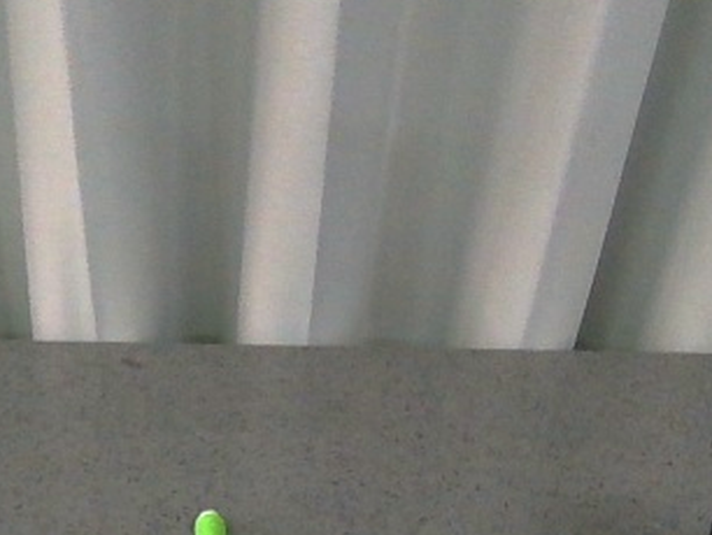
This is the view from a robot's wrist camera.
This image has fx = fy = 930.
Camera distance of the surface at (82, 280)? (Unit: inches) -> 24.3 inches.
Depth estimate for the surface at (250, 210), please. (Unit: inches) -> Maybe 24.3 inches.
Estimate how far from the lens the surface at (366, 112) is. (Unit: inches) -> Its depth is about 23.4 inches.
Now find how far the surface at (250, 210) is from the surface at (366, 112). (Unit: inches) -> 3.9 inches or so.
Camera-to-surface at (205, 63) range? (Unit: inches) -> 23.6 inches, roughly.
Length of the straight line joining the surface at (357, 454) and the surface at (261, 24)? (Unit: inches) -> Close to 10.4 inches.
